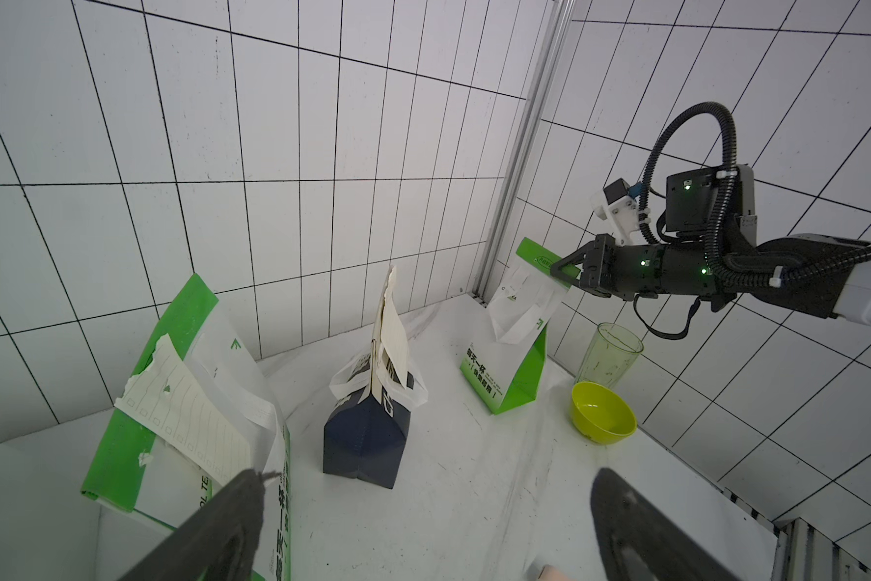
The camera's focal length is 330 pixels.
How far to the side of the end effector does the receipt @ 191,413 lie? 0.175m to the left.
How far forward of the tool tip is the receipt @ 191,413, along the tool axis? Approximately 0.127m.
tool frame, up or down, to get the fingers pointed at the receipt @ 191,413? Down.
